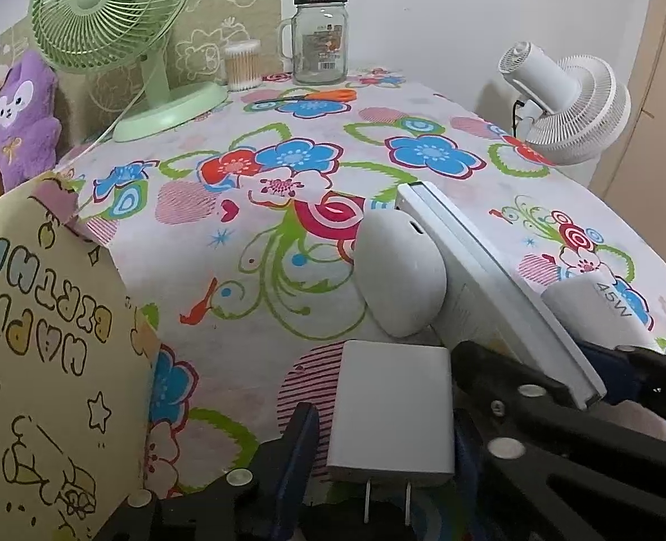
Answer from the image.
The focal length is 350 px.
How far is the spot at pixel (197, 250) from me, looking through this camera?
195 mm
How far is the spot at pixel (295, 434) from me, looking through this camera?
92 mm
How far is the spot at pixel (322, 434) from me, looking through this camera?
117 mm
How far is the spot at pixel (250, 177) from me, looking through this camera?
249 mm
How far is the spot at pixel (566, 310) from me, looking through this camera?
122 mm
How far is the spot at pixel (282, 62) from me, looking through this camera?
522 mm
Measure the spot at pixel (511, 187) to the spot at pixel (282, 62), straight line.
475 mm
